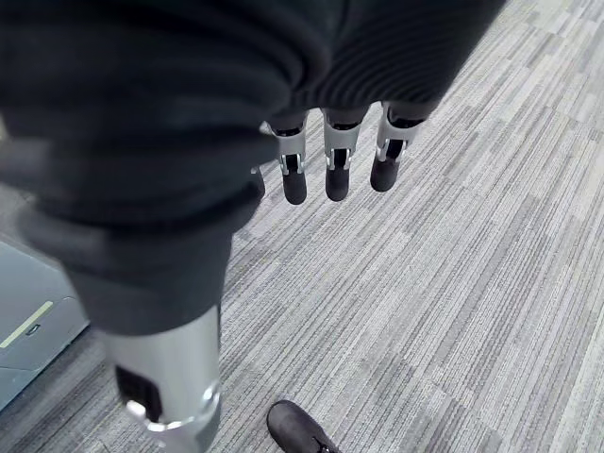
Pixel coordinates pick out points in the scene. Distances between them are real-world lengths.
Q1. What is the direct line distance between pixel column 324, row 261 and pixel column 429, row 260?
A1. ~23.0cm

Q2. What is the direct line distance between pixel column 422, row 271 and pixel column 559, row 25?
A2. ~122.9cm

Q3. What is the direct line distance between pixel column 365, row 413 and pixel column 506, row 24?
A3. ~139.5cm

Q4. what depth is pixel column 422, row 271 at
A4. ~63.3cm

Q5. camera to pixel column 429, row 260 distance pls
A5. ~64.5cm

